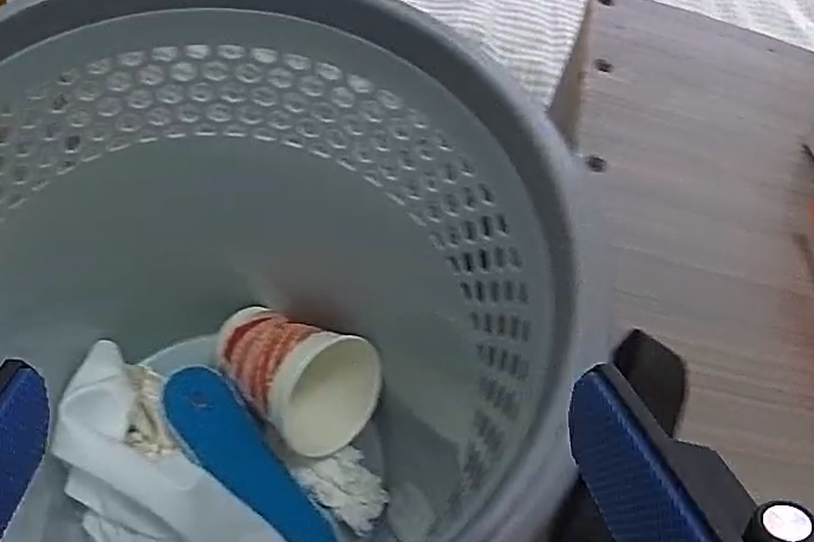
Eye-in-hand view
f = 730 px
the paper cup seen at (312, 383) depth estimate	37.5 cm
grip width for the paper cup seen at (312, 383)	5.9 cm
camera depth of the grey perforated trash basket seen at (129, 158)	34.0 cm
